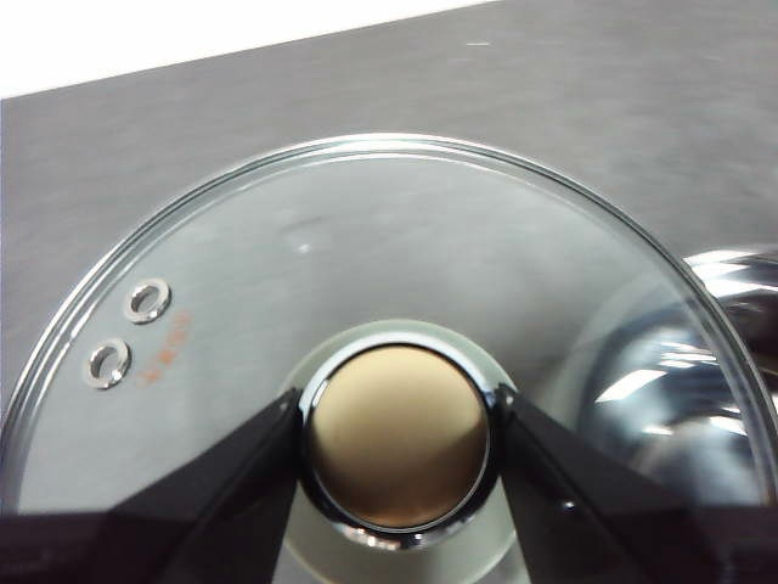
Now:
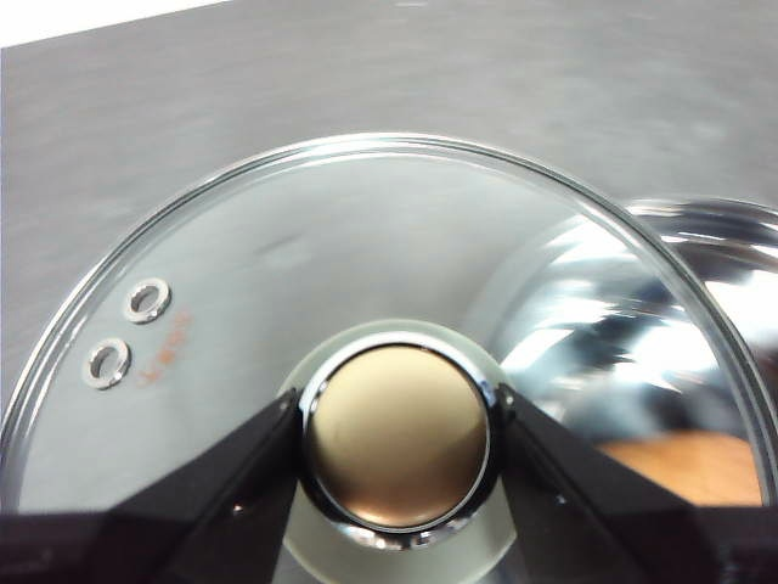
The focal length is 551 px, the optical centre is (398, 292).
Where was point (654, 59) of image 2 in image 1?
[728, 100]
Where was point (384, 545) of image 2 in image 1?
moved
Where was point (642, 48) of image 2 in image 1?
[715, 89]
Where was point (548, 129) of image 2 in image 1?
[619, 168]
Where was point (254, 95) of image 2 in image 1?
[326, 129]
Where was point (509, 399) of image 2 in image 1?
on the gripper
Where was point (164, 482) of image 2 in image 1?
on the gripper
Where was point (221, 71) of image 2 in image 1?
[295, 106]
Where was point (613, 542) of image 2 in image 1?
on the gripper
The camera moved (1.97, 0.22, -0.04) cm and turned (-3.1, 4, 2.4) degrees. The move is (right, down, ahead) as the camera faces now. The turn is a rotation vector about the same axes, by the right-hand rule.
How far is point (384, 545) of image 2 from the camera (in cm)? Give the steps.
Match in image 1: it moved, so can't triangulate
Estimated depth ≈ 11.0 cm
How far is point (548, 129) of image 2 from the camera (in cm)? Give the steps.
Match in image 1: (619, 168)
Lens distortion: small
Without the rotation = (619, 168) rotated by (3.1, -4, -2.4) degrees = (572, 131)
Disparity in x = 572 − 548 = 24 px
Pixels from centre = 572 − 398 = 174 px
Depth = (focal length × move right − pixels from centre × move ahead) / disparity = (551 × 1.97 − 174 × (-0.04)) / 24 = (1085.47 − (-6.96)) / 24 = 1092.43 / 24 = 45.5 cm
